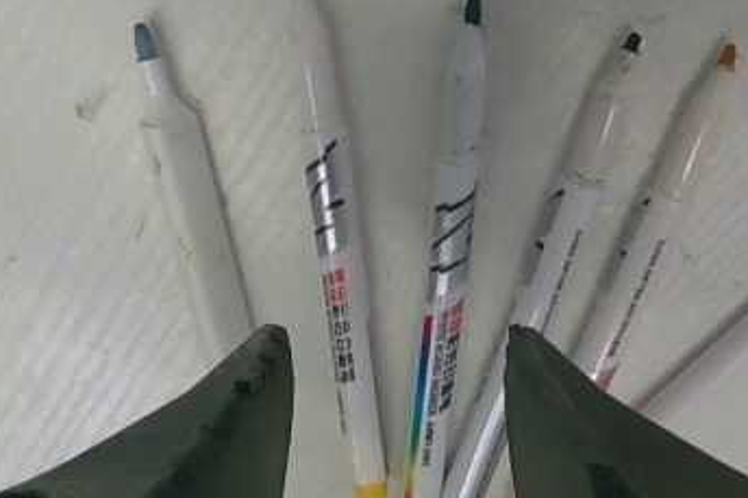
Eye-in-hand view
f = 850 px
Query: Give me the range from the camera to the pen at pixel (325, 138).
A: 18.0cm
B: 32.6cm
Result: A
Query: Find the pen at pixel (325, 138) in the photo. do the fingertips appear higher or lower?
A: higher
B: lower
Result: B
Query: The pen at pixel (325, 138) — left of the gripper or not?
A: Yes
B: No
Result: A
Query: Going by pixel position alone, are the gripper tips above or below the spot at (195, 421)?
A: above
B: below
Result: A
